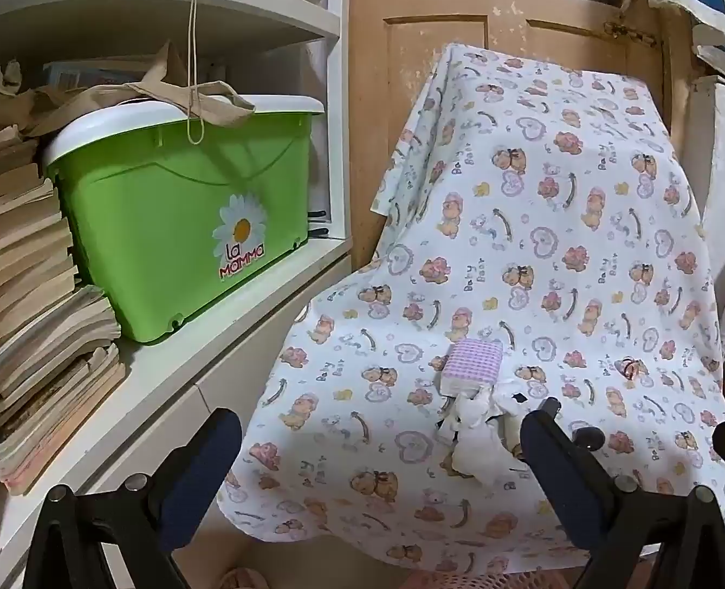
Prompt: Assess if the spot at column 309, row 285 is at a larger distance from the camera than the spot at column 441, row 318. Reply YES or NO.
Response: YES

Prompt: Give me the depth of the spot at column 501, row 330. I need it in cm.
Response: 37 cm

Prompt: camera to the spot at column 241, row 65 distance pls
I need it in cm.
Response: 59 cm

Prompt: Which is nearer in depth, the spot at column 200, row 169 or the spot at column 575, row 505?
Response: The spot at column 575, row 505

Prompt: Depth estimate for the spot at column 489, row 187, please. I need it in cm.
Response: 33 cm

